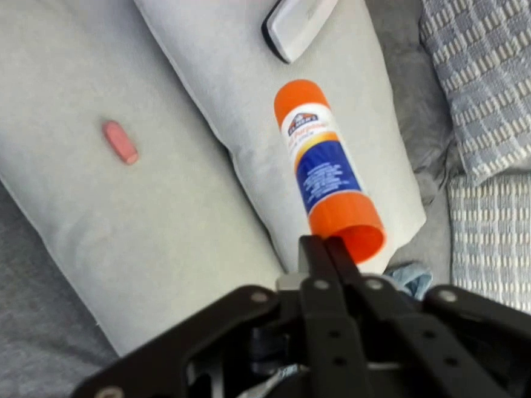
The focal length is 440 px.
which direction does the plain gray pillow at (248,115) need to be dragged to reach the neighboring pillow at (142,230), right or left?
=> Left.
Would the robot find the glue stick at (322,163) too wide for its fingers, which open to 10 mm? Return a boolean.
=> True
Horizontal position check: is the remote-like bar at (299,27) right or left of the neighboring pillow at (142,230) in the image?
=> Right.
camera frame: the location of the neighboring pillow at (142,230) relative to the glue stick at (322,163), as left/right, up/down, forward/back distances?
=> 174 mm left, 38 mm down and 435 mm forward.
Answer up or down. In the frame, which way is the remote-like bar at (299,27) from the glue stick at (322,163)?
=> Up.
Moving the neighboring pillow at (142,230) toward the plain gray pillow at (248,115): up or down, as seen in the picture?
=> Up.
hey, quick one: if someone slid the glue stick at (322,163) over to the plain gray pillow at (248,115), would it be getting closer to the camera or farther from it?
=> Farther.
